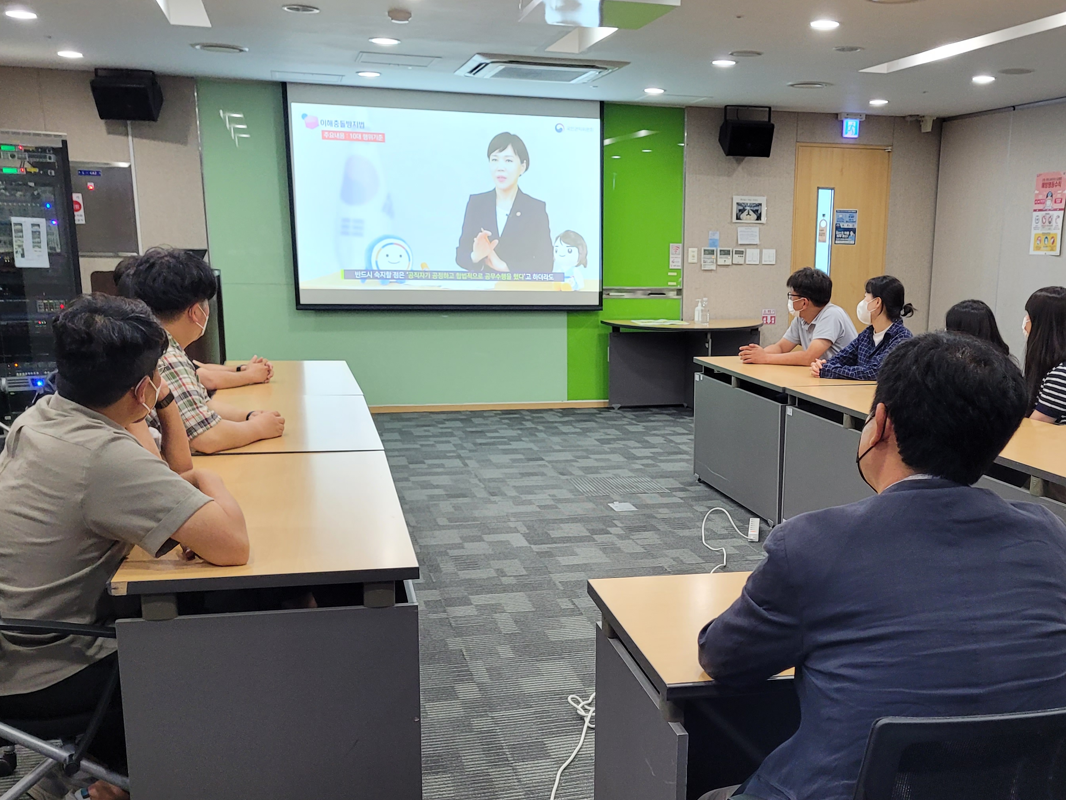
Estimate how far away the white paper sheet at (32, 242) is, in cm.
788.9
